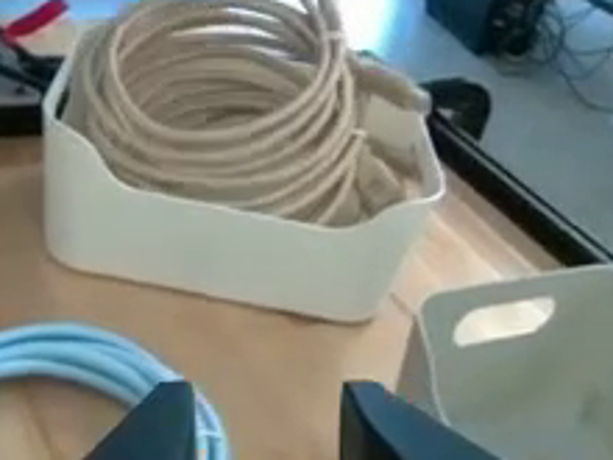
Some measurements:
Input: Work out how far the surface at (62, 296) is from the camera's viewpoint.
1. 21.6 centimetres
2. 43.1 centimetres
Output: 2
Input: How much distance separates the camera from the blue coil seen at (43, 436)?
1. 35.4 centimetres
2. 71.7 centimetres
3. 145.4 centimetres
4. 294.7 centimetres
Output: 1
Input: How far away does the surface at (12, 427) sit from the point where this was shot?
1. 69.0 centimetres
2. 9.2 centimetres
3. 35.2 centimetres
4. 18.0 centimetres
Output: 3
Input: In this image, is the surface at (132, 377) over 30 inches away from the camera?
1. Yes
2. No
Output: 2
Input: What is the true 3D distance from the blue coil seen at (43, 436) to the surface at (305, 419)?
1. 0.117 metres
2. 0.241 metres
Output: 1
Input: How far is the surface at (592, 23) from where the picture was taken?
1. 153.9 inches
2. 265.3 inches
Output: 1
